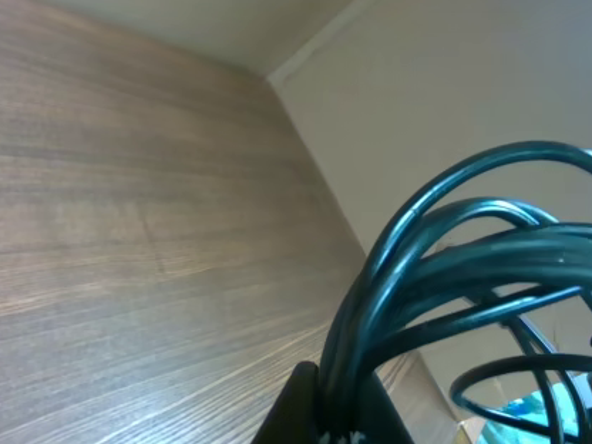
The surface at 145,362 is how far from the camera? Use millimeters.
441 mm
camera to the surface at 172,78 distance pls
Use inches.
28.6 in
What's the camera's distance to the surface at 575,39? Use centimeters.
68.8 cm
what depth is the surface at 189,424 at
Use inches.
17.3 in
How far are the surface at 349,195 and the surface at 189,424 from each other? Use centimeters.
58.4 cm
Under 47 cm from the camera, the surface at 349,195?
no
